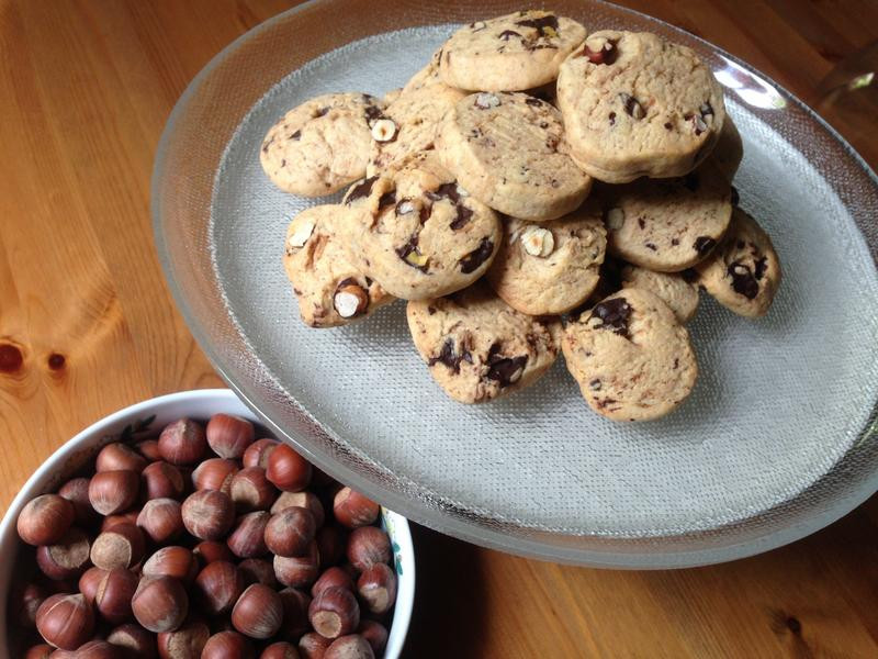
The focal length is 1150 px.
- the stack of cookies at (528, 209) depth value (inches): 15.4
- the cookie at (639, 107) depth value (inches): 15.4
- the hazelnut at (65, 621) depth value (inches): 16.3
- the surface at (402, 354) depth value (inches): 17.5
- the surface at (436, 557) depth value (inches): 18.7
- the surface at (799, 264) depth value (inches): 19.4
